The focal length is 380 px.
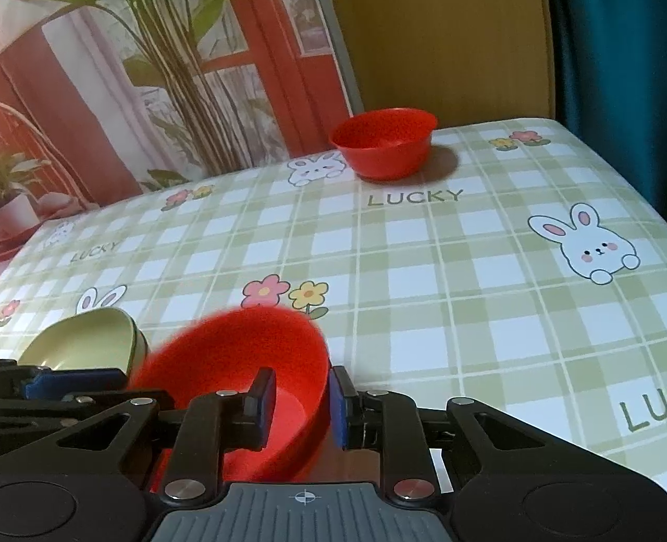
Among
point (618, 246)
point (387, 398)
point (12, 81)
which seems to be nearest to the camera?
point (387, 398)

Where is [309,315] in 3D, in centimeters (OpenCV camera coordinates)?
(-1.8, 3.3, 28.9)

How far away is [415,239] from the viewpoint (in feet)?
1.07

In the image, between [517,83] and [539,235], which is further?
[517,83]

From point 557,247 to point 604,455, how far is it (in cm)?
17.0

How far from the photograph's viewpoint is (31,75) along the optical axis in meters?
0.43

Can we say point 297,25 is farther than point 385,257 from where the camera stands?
Yes

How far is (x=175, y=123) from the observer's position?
543 millimetres

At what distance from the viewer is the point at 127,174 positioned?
60.8cm

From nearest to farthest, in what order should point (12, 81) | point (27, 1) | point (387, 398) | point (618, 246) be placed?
1. point (387, 398)
2. point (618, 246)
3. point (27, 1)
4. point (12, 81)

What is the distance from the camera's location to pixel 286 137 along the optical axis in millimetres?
553

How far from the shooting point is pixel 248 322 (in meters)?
0.19

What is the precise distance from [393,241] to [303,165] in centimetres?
21.7

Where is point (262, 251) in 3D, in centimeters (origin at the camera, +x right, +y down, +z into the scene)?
(-6.7, -1.8, 36.6)

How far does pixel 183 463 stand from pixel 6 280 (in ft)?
2.25

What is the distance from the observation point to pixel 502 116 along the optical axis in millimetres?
516

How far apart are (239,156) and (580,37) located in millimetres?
539

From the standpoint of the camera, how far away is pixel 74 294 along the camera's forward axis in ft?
1.31

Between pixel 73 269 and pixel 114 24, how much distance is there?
35.8 centimetres

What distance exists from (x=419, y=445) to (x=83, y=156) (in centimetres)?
71.8

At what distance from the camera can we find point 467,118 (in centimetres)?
54.0

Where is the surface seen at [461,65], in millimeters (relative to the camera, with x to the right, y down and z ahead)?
(189, -295, 487)

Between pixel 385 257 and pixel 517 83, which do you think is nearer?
pixel 385 257
